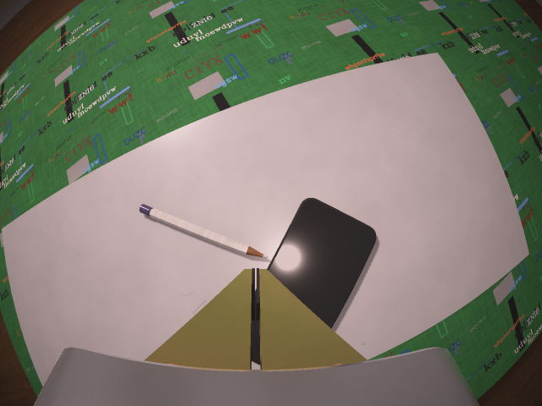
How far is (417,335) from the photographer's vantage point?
21.6 cm

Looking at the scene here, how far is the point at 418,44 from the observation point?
272 mm

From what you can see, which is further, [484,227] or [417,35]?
[417,35]

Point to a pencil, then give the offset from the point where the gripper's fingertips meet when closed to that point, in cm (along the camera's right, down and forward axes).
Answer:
(200, 232), offset (-5.8, -0.3, 13.3)

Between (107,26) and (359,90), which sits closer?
(359,90)

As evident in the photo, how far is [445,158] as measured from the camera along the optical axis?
244 mm

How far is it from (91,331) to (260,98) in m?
0.321

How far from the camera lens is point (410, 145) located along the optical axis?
248 mm

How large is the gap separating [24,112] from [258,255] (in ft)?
1.486

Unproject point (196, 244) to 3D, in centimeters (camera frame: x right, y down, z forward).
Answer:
(-7.0, 3.9, 24.1)

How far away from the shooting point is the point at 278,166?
0.250 metres

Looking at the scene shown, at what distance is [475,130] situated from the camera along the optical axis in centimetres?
24.7

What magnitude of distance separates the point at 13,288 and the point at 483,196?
2.050 ft

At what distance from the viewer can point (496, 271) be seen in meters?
0.219

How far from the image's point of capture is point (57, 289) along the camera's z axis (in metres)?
0.238

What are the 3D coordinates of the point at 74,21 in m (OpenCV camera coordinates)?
(-0.370, -0.346, 0.322)

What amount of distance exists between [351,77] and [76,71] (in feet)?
1.277

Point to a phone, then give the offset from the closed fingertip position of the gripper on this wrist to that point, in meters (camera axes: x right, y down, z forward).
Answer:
[319,260], offset (0.048, 0.021, 0.124)

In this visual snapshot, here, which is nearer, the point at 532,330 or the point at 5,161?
the point at 532,330
